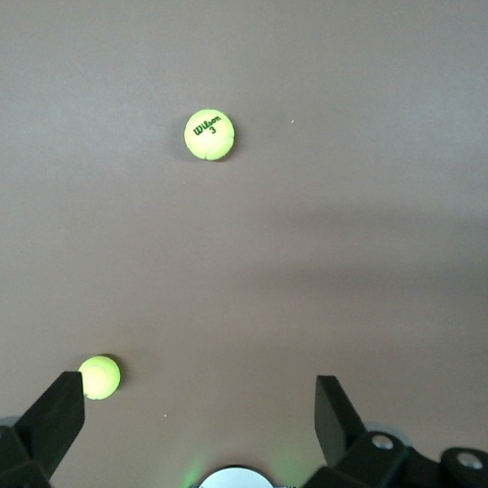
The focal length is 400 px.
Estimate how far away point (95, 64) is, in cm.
56.3
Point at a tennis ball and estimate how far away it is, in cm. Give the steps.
Pixel: (208, 134)
Opposite edges: (205, 159), (213, 110)
Size in pixels = √((213 − 205)² + (159 − 110)²) = 50 px
Real size ≈ 6.6 cm
Depth = focal length × real size ÷ size in pixels = 400 × 6.6 ÷ 50 = 52.8 cm
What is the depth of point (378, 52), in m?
0.553
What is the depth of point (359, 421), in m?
0.118
